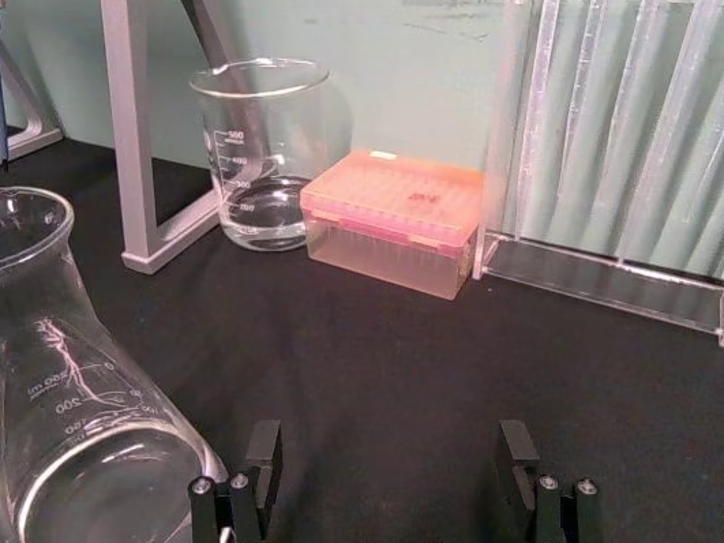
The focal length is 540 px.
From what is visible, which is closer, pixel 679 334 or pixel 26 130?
pixel 679 334

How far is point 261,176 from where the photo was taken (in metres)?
0.363

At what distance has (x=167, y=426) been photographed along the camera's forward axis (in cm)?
18.4

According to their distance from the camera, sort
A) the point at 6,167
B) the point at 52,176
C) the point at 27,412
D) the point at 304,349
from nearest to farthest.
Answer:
1. the point at 27,412
2. the point at 304,349
3. the point at 6,167
4. the point at 52,176

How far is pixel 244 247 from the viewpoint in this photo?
40.2 cm

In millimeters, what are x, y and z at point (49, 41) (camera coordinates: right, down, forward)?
(-313, -231, 533)

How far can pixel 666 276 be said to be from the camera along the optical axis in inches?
14.15

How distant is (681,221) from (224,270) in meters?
0.311

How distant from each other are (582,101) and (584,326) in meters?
0.142

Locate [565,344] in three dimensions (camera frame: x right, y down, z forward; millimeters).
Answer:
(118, 42, 311)

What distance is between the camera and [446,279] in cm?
34.1

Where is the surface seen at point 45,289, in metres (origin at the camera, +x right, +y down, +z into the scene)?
(-0.081, 0.005, 0.137)

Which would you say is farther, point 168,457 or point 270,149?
point 270,149

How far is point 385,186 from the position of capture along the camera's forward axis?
0.368 metres

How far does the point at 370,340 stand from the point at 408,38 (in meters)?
0.210

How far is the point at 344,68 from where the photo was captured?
0.403m

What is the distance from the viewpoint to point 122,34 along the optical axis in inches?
12.46

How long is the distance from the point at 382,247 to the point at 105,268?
199 mm

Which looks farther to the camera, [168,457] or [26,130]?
[26,130]

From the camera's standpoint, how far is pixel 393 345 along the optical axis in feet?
1.025

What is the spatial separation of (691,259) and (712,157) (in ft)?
0.242

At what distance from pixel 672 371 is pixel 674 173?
0.129m

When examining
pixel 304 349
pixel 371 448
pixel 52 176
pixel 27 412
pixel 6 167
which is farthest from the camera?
pixel 52 176
